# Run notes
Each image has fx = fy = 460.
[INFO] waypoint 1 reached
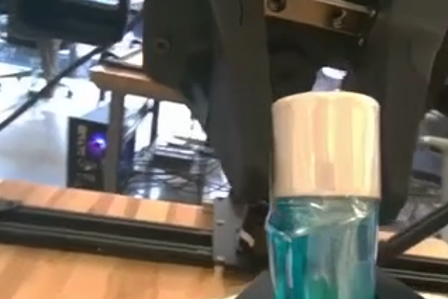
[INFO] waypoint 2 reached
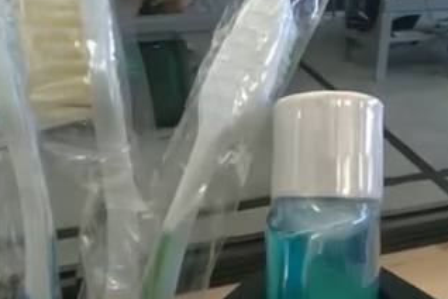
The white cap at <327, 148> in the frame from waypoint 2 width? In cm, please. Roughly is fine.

approximately 2 cm

